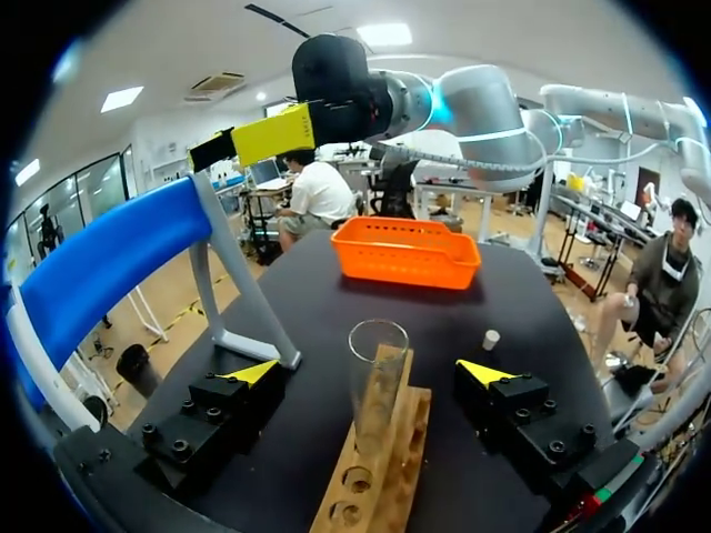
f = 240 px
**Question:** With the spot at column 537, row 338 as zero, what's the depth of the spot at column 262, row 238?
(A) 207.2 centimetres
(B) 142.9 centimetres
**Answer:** A

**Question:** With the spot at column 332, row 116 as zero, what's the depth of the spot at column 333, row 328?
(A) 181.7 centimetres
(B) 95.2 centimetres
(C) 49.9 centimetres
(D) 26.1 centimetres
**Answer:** D

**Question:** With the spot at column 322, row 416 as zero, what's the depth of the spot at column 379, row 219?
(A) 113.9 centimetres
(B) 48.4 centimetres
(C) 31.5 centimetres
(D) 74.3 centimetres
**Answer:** C

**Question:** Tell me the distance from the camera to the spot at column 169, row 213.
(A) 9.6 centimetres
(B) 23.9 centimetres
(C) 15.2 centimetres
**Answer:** C

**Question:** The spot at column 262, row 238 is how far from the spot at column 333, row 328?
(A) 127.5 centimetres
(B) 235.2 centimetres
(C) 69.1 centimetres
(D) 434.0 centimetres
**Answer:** B

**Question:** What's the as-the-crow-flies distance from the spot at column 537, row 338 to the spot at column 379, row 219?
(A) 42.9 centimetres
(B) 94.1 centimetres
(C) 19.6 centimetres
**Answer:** A

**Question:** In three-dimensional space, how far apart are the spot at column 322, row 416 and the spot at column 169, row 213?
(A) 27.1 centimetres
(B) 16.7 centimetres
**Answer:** A

